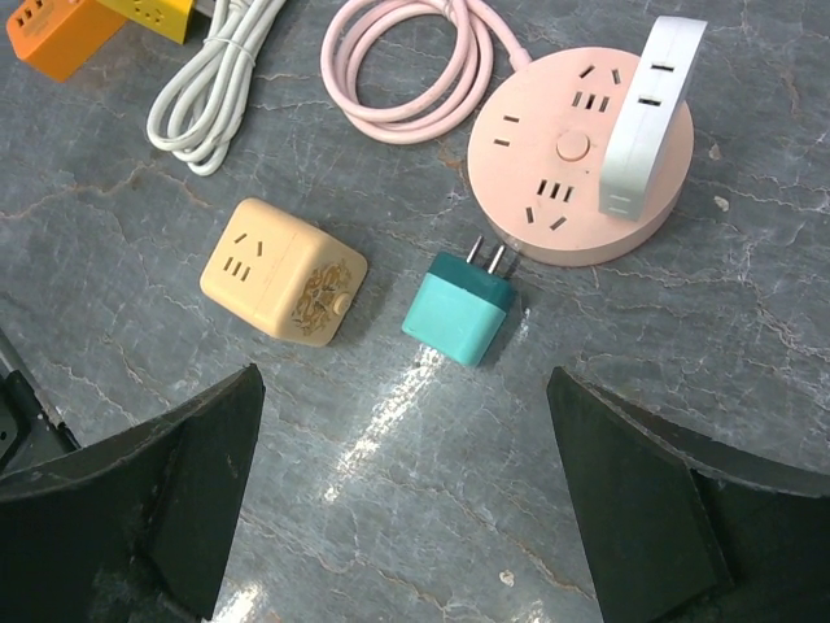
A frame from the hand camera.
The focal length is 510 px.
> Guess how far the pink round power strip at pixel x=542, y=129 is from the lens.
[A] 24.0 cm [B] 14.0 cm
A
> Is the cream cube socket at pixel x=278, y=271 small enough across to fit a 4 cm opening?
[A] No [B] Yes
A
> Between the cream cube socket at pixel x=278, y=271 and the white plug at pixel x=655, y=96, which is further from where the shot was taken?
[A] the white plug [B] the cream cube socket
B
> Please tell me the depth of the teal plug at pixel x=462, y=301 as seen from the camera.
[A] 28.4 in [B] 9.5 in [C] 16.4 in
B
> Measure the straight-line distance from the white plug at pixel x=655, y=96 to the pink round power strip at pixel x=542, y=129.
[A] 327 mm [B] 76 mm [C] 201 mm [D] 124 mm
B
